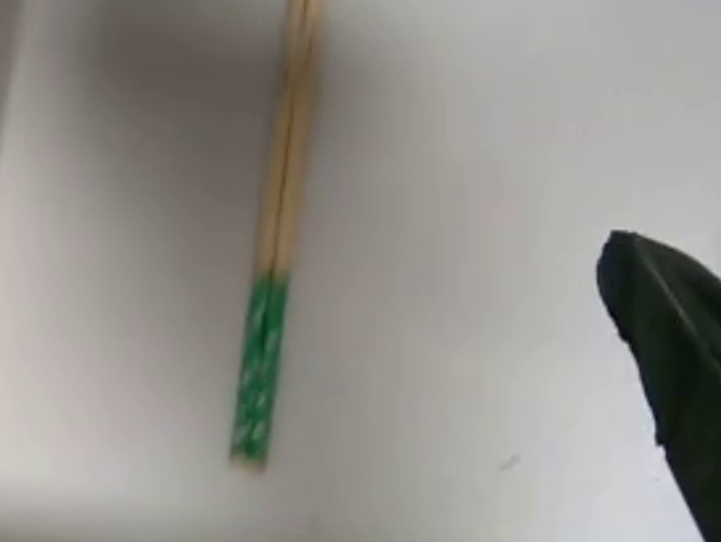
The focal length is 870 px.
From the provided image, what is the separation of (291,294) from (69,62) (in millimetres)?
125

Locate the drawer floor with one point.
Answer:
[566,202]

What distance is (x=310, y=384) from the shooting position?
32.5 centimetres

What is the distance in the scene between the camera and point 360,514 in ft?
1.064

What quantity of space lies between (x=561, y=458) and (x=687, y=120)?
5.30 inches

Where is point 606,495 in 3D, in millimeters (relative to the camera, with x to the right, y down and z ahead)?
(87, 82, 330)

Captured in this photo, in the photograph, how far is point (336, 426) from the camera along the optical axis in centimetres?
32.5

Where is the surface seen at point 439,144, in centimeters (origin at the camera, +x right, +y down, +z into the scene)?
(2.9, -4.8, 33.7)

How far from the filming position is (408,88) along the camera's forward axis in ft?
1.111

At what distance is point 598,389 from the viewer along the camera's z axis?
1.090 feet

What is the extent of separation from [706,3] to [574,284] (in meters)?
0.120

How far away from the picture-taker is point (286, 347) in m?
0.324

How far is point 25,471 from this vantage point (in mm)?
317

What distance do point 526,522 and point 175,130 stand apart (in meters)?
0.196

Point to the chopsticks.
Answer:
[275,202]

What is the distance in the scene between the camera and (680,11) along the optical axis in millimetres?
353
